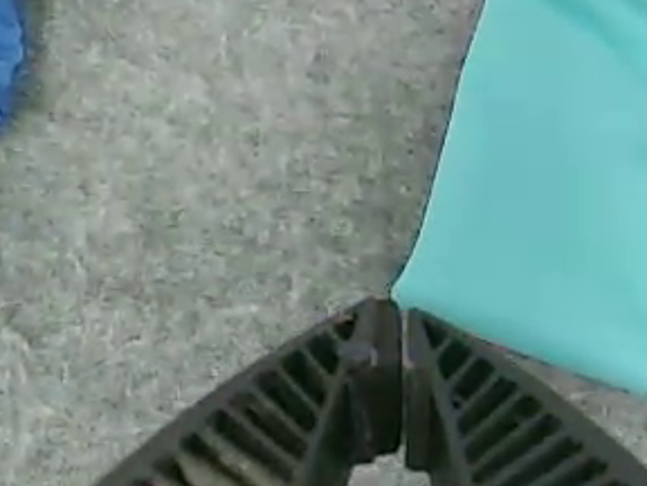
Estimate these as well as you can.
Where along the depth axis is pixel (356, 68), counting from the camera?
around 33.7 cm
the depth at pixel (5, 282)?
around 30.8 cm
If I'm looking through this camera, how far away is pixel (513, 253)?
around 30.4 cm
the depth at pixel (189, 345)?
around 31.4 cm
